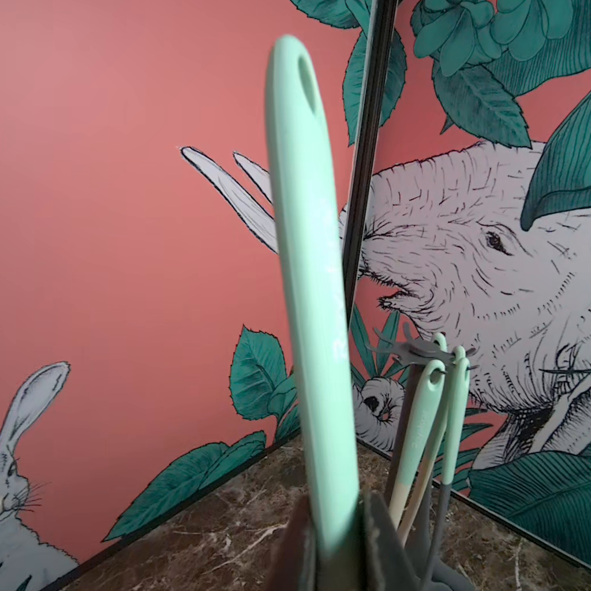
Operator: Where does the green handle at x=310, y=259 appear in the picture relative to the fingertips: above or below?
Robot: above
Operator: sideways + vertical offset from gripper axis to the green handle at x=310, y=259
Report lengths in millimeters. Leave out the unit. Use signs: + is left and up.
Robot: 6, 59
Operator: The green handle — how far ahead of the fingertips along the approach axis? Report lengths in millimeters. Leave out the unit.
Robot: 11
